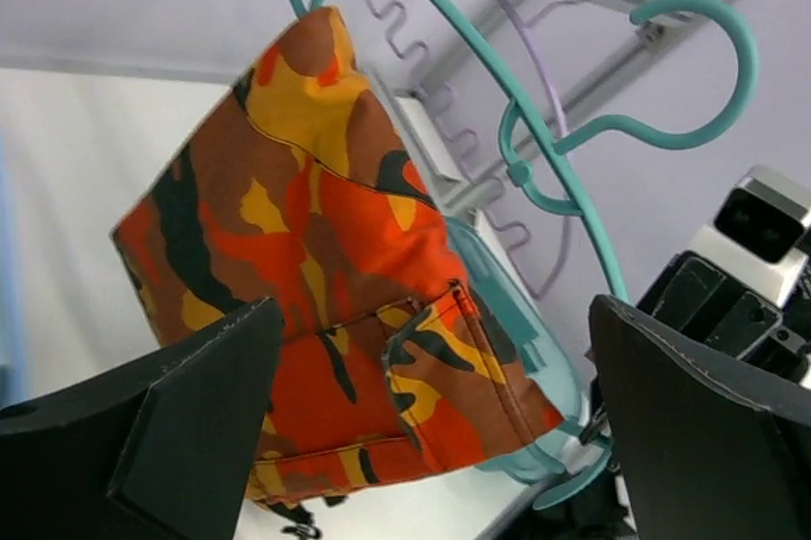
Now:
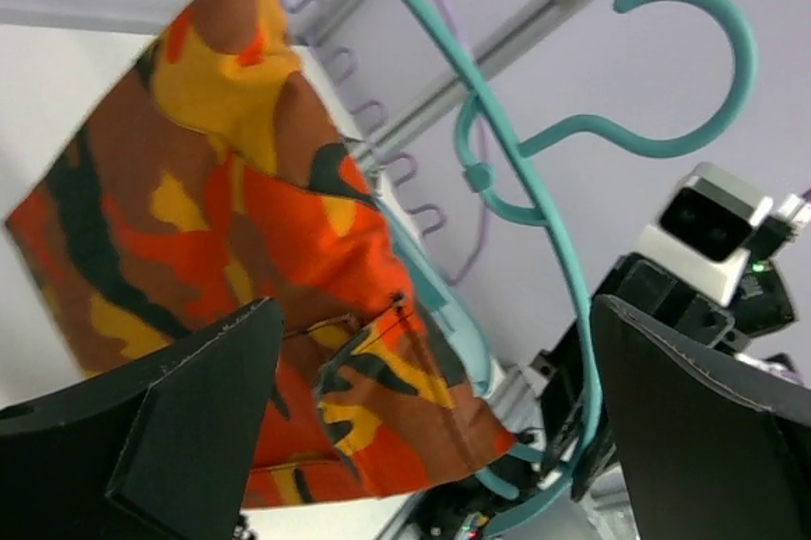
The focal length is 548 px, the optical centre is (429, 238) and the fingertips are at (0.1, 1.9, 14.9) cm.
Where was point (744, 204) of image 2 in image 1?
[797, 205]
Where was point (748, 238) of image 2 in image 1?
[800, 238]
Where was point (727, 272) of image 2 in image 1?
[784, 272]
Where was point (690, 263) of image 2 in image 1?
[743, 262]
